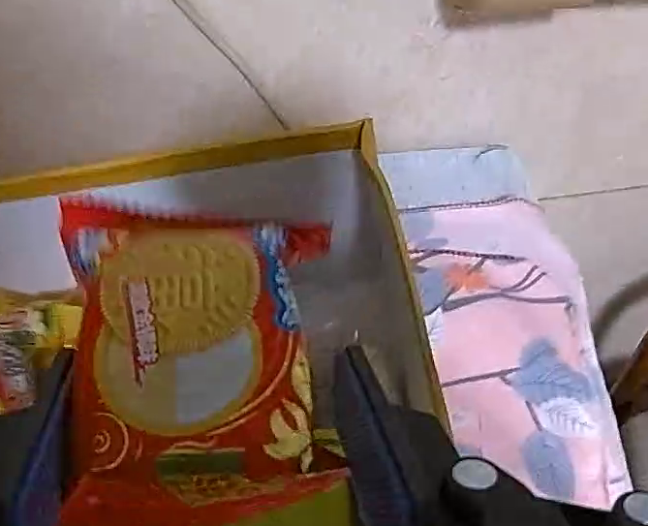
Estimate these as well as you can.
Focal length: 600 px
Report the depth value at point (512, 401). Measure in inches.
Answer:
11.9 in
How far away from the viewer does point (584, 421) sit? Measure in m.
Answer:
0.289 m
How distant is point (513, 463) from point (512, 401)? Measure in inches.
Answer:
1.4 in
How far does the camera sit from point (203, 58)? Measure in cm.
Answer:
37.2 cm
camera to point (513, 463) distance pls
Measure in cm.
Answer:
28.2 cm
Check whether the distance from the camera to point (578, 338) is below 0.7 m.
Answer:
yes
